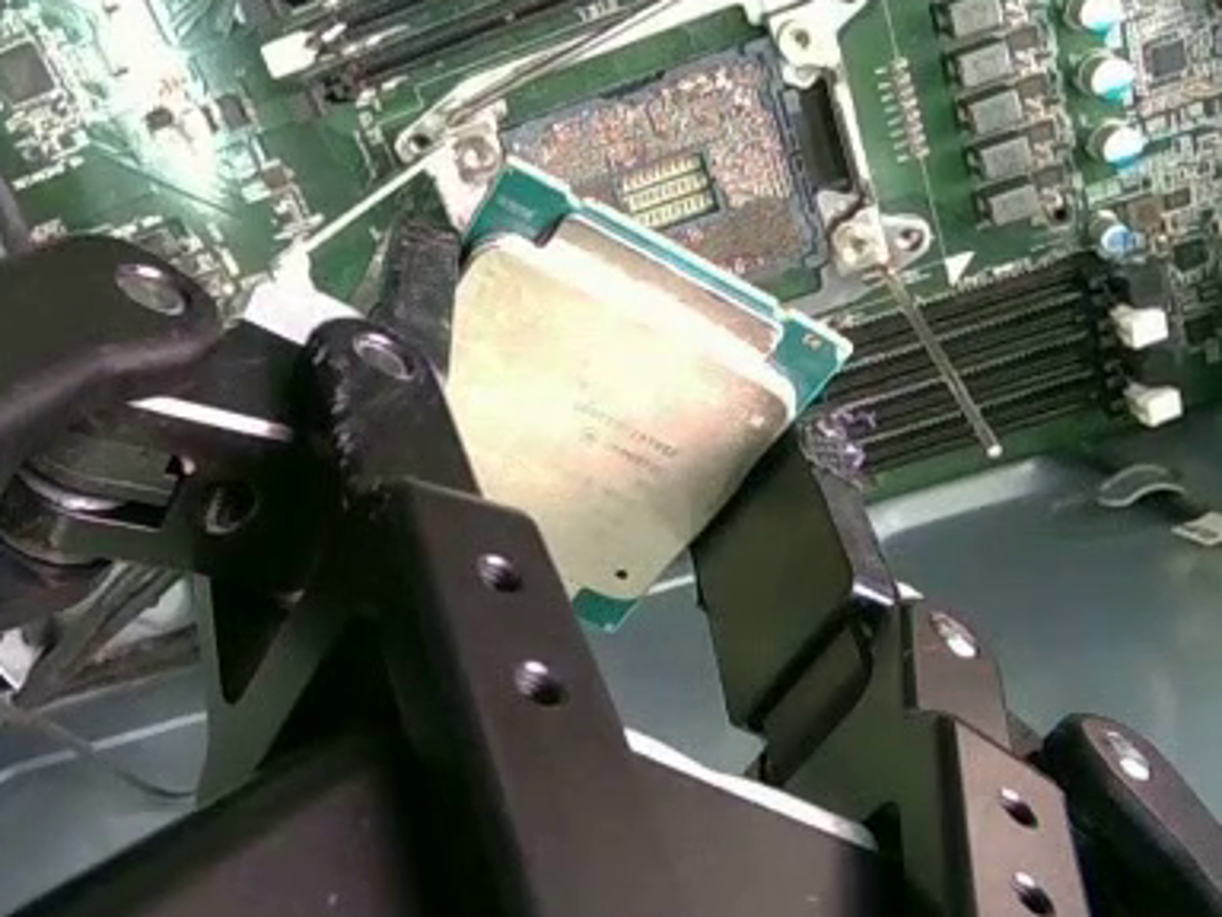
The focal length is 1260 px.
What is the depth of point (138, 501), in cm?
11.1
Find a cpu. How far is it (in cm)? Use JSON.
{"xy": [618, 409], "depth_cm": 14.8}
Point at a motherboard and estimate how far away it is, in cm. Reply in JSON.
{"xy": [1159, 109], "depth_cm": 26.2}
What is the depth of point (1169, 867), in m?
0.098
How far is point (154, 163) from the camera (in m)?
0.277
